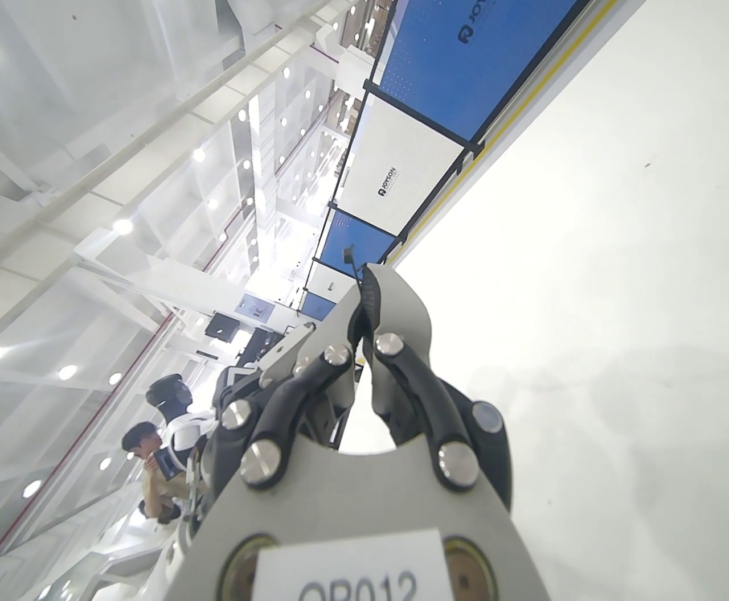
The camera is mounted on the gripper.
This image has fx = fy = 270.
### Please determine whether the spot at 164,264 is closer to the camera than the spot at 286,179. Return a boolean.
true

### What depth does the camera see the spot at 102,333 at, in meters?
roughly 5.35 metres

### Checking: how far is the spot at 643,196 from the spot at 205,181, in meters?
roughly 7.38 metres

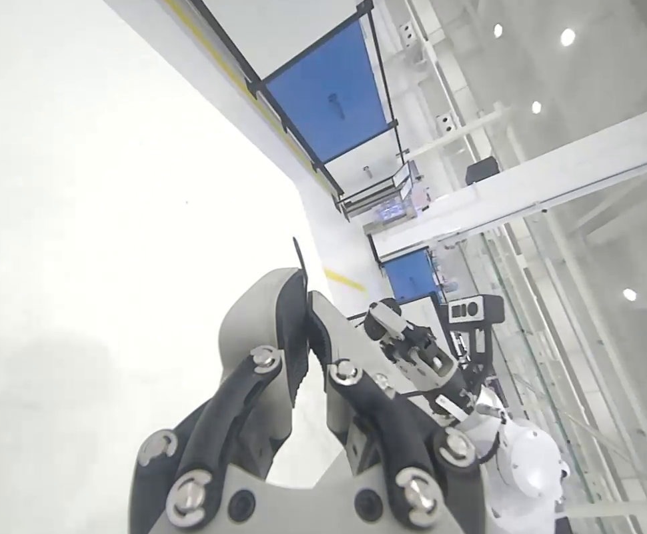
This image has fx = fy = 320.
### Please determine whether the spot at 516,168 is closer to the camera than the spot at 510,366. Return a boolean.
true

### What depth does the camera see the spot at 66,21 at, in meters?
roughly 0.27 metres

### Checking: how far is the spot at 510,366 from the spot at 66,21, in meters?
roughly 5.81 metres

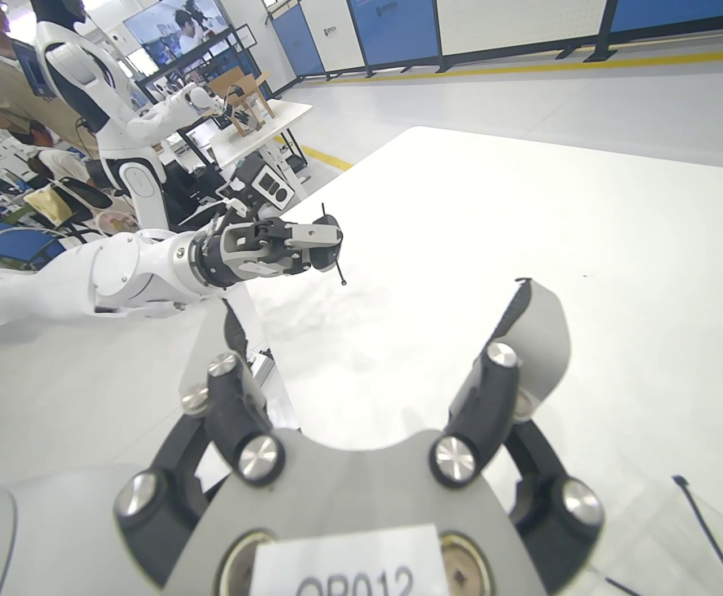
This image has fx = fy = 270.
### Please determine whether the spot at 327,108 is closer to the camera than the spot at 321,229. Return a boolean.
false

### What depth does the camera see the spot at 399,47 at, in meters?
roughly 2.88 metres

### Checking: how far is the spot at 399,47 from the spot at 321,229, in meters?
roughly 3.76 metres

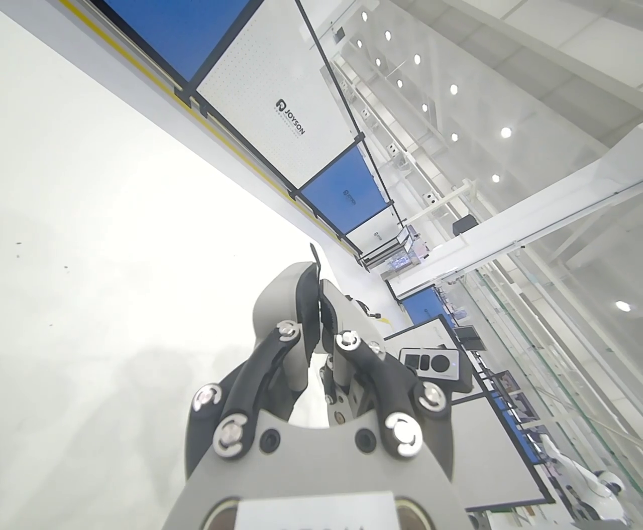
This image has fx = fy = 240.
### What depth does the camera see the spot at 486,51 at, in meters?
roughly 3.03 metres

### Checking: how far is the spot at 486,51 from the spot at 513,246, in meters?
roughly 2.78 metres

